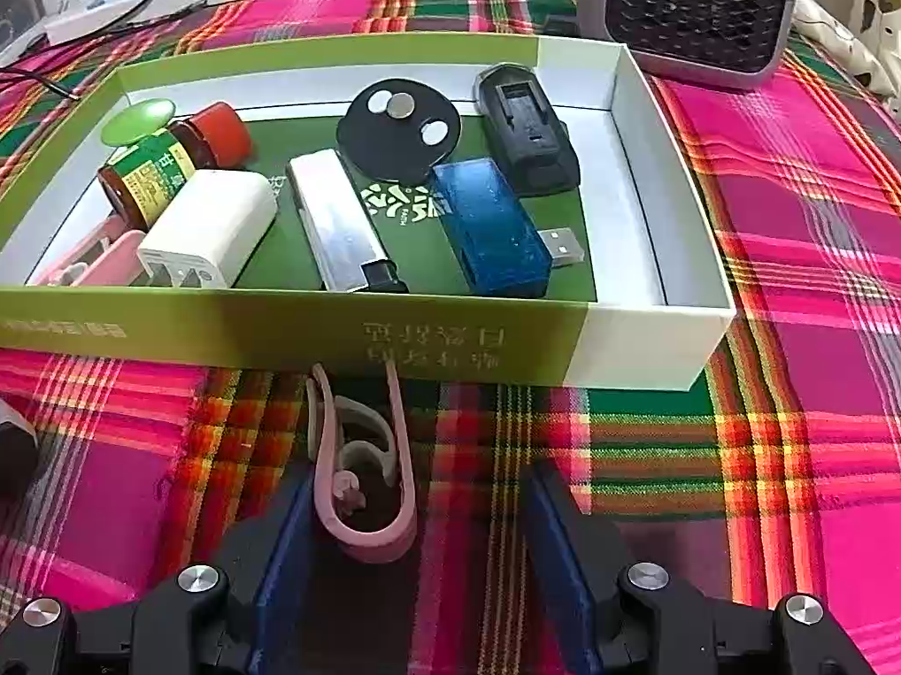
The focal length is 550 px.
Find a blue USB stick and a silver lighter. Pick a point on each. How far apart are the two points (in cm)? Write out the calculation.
Blue USB stick: at (492, 226), depth ≈ 15.6 cm
Silver lighter: at (342, 234), depth ≈ 16.3 cm
Offset across the image ≈ 4.5 cm
Depth offset = 16.3 - 15.6 = 0.7 cm
Straight-line distance = √(offset across the image² + depth offset²) = √(4.5² + 0.7²) = 4.6 cm
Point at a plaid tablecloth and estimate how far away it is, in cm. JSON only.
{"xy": [864, 363], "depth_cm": 13.6}
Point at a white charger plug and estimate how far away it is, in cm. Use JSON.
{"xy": [209, 230], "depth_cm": 15.5}
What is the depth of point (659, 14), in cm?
21.0
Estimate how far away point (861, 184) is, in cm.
19.4
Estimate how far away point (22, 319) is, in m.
0.140
